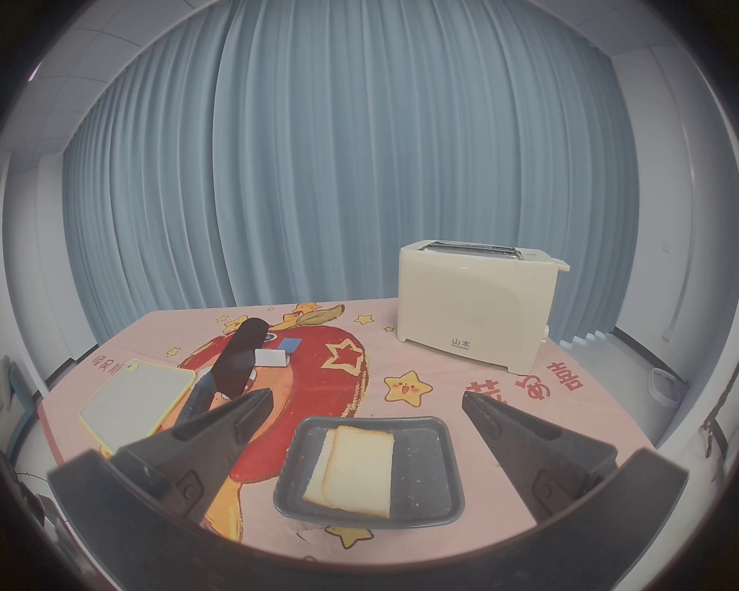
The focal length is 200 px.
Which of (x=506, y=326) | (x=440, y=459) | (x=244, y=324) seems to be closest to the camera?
(x=440, y=459)

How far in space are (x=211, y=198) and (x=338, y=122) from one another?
75.5cm

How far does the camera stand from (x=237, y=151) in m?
0.77

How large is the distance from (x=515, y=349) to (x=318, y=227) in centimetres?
90.1

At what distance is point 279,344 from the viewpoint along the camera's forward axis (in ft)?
1.16

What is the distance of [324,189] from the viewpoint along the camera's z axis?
2.762ft

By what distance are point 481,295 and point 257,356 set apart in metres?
0.34

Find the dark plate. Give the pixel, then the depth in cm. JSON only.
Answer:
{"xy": [432, 471], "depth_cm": 14.3}

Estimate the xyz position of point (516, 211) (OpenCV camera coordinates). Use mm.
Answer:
(784, -448, 866)

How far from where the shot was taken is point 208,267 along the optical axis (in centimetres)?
96.6

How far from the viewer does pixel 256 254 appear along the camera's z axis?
0.95 metres

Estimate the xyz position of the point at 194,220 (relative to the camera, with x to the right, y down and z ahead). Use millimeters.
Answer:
(-980, -426, 858)

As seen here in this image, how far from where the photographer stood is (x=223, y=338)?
1.232 ft

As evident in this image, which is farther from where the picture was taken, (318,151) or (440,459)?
(318,151)

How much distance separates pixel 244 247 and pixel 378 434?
1.10 meters

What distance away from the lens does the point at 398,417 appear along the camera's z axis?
0.21 m

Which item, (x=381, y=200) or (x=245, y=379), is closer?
(x=245, y=379)

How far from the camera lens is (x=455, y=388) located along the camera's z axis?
23.6 cm
